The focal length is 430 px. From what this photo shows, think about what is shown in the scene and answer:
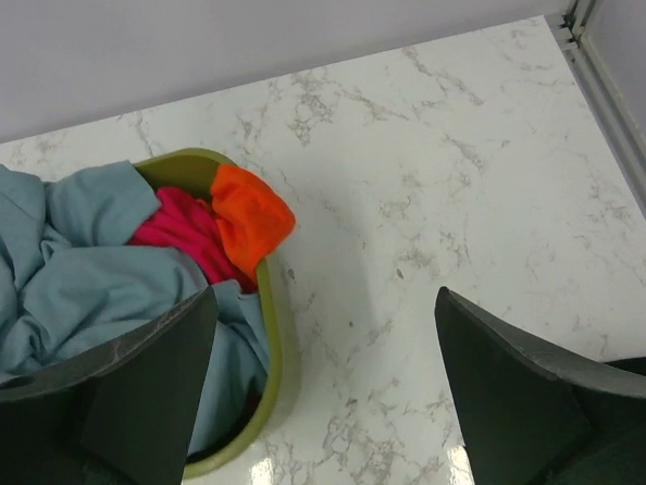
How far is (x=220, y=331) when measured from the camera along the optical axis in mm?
346

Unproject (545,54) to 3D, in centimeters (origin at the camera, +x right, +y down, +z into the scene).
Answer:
(30.3, -25.5, 56.8)

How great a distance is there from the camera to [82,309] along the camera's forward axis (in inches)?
13.24

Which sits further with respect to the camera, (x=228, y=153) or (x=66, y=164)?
(x=66, y=164)

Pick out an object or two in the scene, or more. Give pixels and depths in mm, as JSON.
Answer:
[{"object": "basket", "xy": [272, 340], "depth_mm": 316}, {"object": "metal frame rail", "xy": [620, 123], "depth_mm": 522}]

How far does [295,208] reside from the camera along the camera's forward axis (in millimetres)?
547

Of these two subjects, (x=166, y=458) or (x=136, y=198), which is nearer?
(x=166, y=458)

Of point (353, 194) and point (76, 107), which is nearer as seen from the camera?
point (353, 194)

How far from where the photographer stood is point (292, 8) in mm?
551

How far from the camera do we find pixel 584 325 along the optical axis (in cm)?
43.0

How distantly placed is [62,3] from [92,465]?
0.608m

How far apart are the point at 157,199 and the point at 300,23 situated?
1.100 ft

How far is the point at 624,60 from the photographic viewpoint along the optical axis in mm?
537

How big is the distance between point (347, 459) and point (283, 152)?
385 mm

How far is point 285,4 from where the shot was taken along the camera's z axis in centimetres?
54.6

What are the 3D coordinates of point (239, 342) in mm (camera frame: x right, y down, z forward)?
(-69, 82, 353)

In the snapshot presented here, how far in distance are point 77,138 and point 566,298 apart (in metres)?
0.716

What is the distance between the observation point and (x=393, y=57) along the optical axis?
0.615 m
